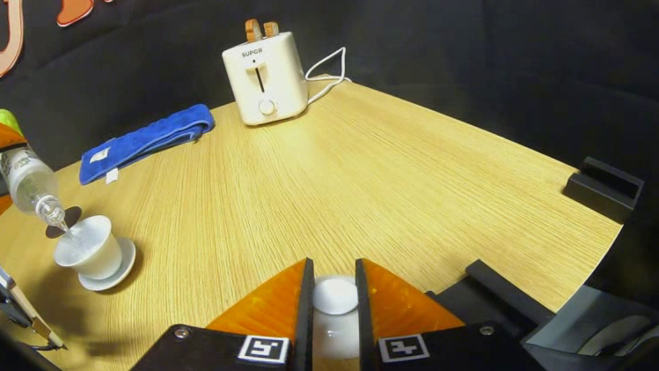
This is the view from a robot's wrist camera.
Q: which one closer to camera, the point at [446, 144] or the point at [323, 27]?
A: The point at [446, 144].
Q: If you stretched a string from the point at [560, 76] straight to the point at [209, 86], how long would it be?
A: ~97.5 centimeters.
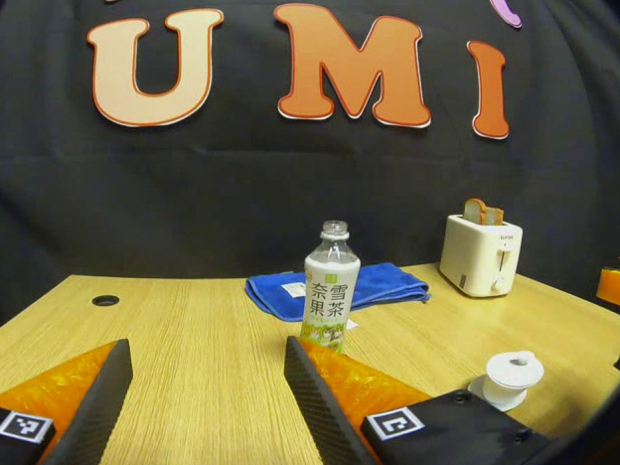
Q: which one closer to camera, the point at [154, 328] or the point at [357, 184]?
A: The point at [154, 328].
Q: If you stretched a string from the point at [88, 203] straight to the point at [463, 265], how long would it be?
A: ~85.1 centimeters.
